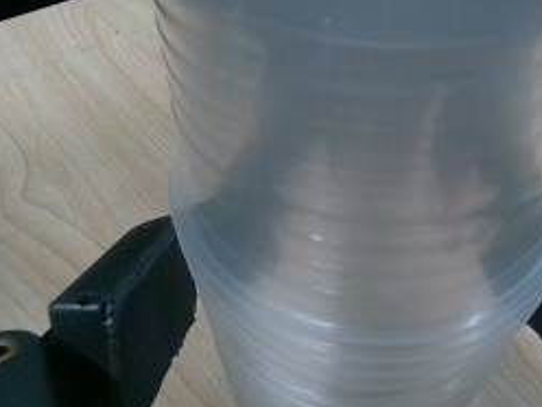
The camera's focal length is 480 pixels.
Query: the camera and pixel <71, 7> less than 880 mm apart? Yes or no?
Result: yes
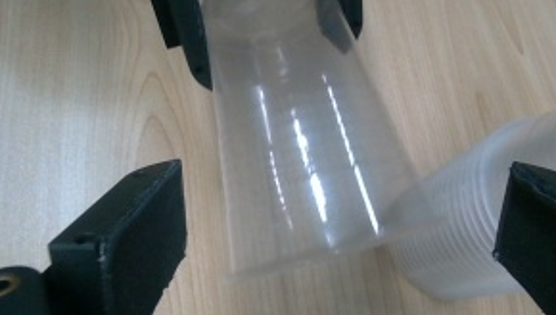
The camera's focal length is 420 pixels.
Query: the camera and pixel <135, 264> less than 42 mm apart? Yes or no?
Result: no
